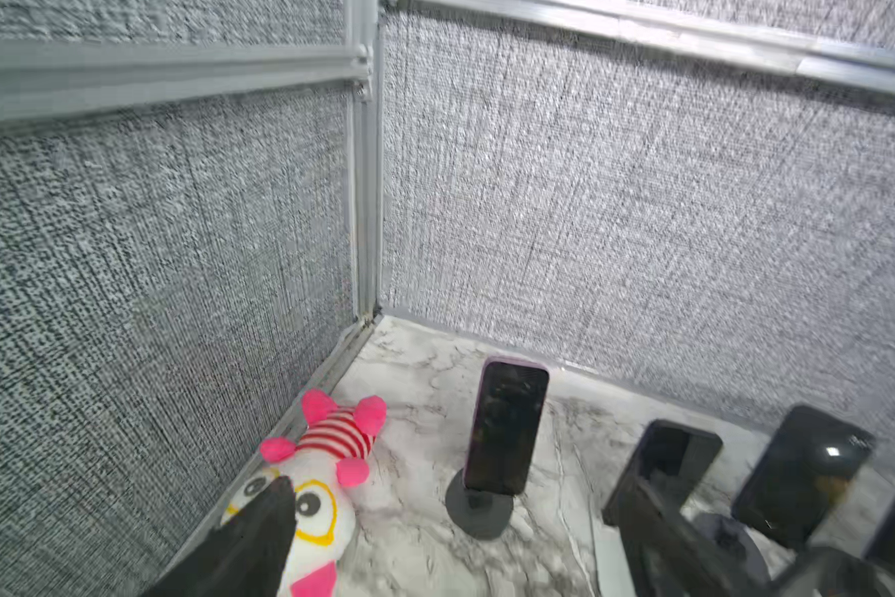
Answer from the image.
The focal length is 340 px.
Q: A list of the two items meant to run from left to right was accidentally written right to left. Which item heads that mistaken list, the plush toy or the dark phone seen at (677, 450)?
A: the dark phone
Q: To swap the plush toy and the dark phone, which way should someone at the camera slide the plush toy, left or right?
A: right
